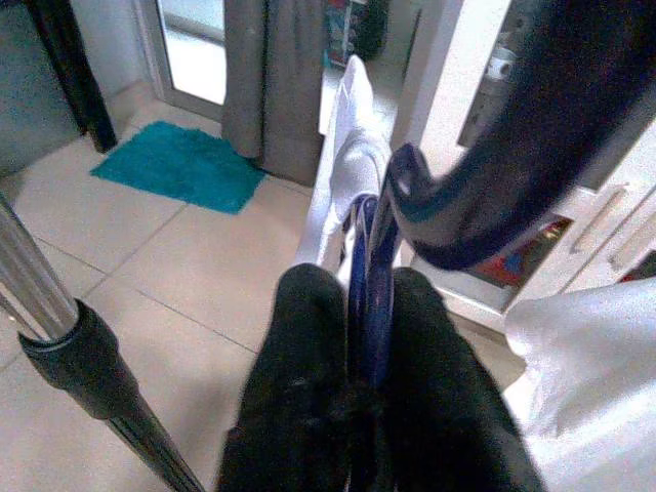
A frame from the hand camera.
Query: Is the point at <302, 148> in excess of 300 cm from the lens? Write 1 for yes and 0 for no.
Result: 0
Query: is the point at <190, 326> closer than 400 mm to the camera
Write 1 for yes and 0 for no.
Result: 0
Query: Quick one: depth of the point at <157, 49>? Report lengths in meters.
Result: Approximately 1.370 m.
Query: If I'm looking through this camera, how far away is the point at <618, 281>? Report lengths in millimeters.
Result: Somewhere near 739 mm.
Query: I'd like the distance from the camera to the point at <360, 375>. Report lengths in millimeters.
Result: About 69 mm from the camera.
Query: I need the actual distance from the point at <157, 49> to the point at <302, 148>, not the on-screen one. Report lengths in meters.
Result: They're about 0.668 m apart.
